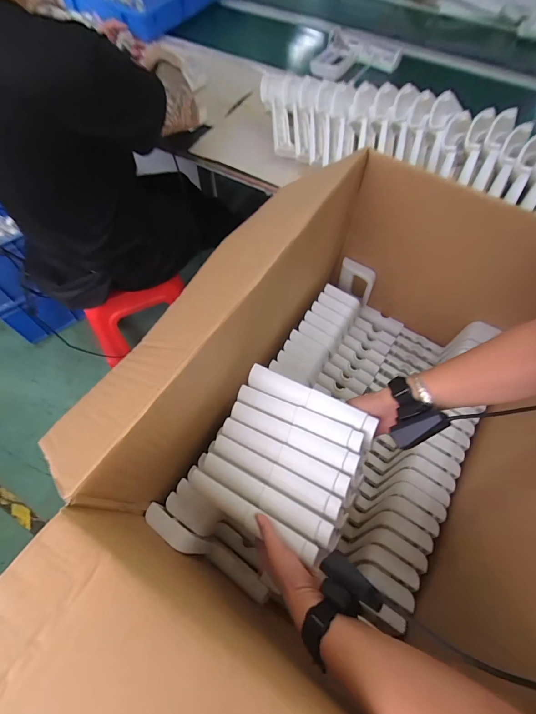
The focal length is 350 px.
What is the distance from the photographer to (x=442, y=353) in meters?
0.84

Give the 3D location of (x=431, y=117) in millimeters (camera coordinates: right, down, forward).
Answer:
(332, -487, 706)

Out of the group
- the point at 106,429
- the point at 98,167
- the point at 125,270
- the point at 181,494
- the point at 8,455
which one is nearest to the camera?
the point at 106,429

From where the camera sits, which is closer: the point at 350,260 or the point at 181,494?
the point at 181,494

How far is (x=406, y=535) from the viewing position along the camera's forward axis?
56.8cm

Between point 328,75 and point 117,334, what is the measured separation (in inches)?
39.01

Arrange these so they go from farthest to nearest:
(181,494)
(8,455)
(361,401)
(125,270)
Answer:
1. (8,455)
2. (125,270)
3. (181,494)
4. (361,401)

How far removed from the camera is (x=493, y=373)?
1.353 feet

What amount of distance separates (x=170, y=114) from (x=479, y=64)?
116.2 cm

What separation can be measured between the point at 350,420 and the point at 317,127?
28.03 inches

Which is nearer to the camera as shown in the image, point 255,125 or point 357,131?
point 357,131

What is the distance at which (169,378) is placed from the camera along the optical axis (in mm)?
403

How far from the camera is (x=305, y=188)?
2.109 ft

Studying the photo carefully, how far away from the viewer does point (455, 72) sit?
1.16 metres

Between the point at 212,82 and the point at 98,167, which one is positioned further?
the point at 212,82

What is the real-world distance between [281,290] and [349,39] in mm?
972

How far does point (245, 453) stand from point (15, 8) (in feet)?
2.27

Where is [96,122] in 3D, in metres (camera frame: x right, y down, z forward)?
(-0.316, -0.432, 0.640)

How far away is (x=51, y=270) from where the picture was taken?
0.90m

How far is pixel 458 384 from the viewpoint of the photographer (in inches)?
17.07

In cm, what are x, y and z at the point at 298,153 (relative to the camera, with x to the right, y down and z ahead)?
(6.9, -45.4, 77.7)

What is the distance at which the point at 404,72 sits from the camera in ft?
3.51

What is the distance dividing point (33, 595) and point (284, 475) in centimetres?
28.9
